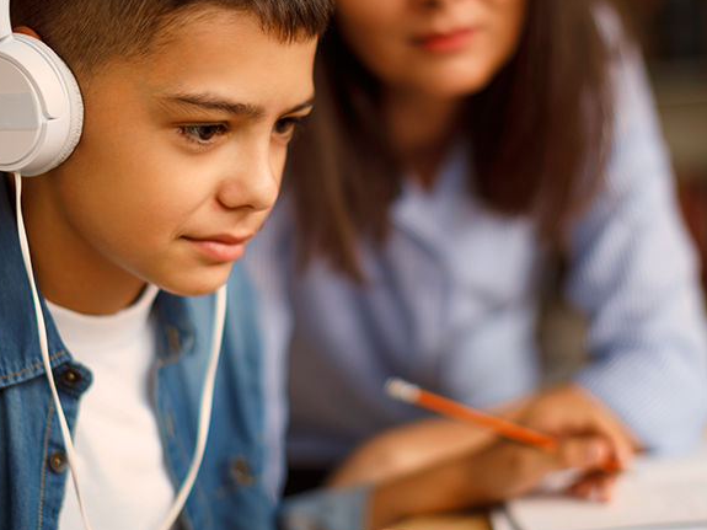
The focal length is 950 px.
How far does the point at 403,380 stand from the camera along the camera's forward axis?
1.40m

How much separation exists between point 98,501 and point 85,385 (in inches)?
4.2

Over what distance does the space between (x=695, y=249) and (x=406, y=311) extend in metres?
1.30

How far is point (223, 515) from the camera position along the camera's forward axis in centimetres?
92

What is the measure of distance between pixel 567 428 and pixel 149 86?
62 cm

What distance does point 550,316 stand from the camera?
259 centimetres

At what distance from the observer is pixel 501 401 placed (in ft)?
4.76

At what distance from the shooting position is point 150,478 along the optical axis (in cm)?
85

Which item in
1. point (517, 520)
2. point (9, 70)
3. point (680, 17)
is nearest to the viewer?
point (9, 70)

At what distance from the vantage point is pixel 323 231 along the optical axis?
1229mm

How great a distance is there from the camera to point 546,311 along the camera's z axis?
102 inches

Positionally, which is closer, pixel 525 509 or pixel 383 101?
pixel 525 509

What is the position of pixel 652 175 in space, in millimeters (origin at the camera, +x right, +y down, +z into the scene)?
(415, -125, 1293)

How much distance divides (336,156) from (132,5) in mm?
553

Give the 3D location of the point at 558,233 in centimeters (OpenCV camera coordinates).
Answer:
(29, -5, 132)

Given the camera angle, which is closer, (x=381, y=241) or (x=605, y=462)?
(x=605, y=462)

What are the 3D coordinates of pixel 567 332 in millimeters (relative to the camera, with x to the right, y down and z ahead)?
(591, 187, 2585)

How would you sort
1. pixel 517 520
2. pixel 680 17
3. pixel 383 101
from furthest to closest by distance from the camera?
pixel 680 17
pixel 383 101
pixel 517 520

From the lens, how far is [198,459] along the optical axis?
79 cm

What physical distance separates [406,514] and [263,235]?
1.37 ft

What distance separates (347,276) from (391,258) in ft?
0.27

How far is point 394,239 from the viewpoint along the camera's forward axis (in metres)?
1.32
